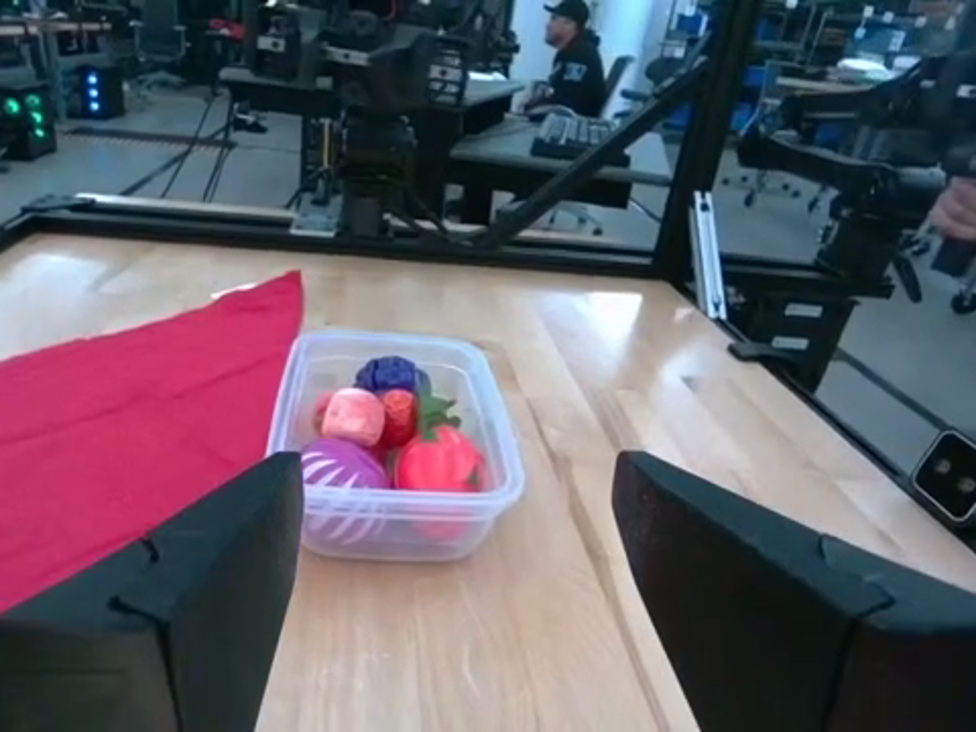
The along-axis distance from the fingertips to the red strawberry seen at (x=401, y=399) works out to 237 millimetres.
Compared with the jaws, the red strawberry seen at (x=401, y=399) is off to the left.
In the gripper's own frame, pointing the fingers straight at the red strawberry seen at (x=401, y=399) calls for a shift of 12 millimetres to the left and 82 millimetres down.
